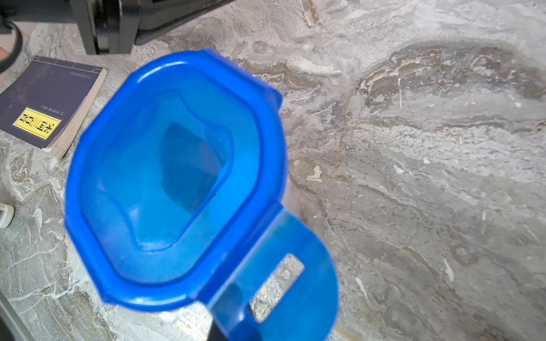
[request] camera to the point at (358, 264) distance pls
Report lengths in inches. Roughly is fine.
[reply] Estimated at 8 in.
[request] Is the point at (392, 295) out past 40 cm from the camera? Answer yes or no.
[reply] no
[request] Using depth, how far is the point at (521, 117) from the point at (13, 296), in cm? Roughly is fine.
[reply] Around 52 cm, point to point.
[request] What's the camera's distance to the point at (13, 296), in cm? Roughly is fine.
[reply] 25 cm from the camera.
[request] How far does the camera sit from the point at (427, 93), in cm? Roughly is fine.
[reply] It's 22 cm away.
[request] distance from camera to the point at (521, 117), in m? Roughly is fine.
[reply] 0.20 m.
